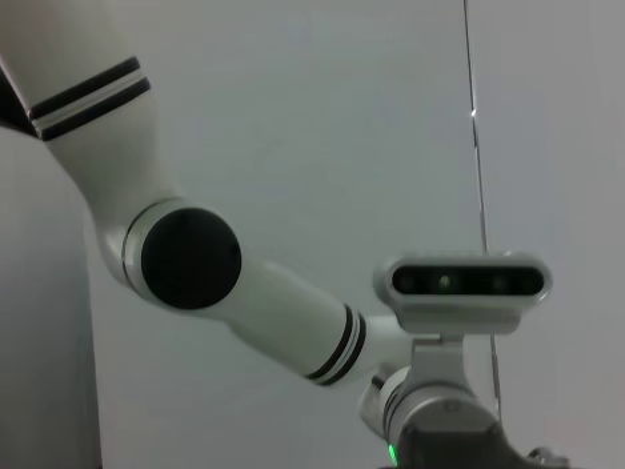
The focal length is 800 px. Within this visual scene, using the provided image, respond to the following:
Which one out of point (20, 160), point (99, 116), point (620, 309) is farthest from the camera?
point (20, 160)

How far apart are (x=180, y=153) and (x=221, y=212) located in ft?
0.230

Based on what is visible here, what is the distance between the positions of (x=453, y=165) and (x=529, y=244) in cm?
10.3

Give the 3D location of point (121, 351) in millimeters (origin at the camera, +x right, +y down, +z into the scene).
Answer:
(-187, 114, 785)

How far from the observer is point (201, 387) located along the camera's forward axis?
77.9 centimetres

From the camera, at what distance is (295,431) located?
77.2 centimetres

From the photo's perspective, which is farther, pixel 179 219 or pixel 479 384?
pixel 479 384

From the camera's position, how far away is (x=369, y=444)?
768 mm

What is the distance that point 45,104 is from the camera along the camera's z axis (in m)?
0.422

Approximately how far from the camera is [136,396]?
78.2 centimetres

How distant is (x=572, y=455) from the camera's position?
76.4 cm

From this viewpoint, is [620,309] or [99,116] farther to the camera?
[620,309]

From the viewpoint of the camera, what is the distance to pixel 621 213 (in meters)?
0.767

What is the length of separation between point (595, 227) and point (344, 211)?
9.24 inches

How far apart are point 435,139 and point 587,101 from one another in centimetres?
14.4

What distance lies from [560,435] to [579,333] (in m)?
0.098

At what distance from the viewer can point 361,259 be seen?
77.5 cm

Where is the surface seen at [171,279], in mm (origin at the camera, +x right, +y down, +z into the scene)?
(-76, 24, 433)

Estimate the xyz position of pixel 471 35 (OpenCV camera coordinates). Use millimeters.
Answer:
(149, -188, 778)

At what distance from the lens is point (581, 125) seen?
0.771 meters

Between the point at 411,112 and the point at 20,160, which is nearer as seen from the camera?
the point at 411,112

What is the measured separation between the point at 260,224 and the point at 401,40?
0.723 ft

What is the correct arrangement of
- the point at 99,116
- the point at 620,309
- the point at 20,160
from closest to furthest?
1. the point at 99,116
2. the point at 620,309
3. the point at 20,160
